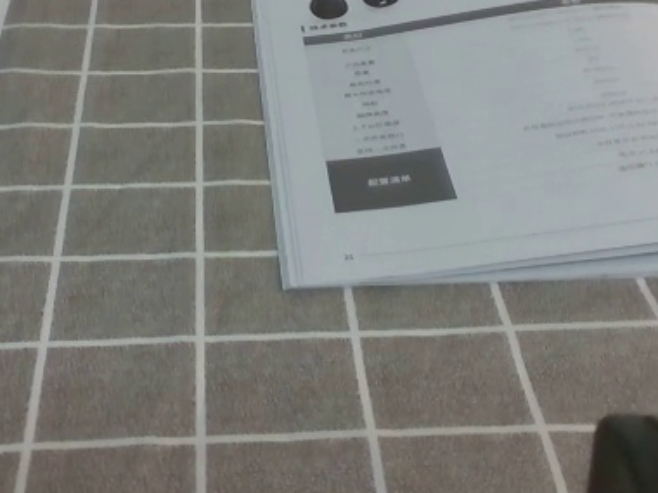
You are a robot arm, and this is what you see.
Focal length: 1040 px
(1) Report the longest visible dimension of the dark rectangle near x=423, y=177. (in inches)
Solution: 1.7
(2) Let me know the depth of the dark rectangle near x=423, y=177. (in inches)
Solution: 15.3
